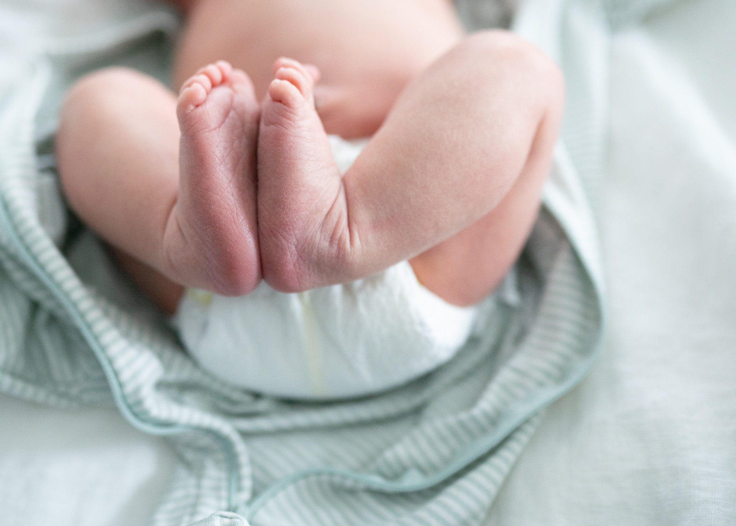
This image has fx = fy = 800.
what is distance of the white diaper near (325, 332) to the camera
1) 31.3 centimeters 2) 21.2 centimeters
1
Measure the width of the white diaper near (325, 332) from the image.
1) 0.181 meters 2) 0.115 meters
2
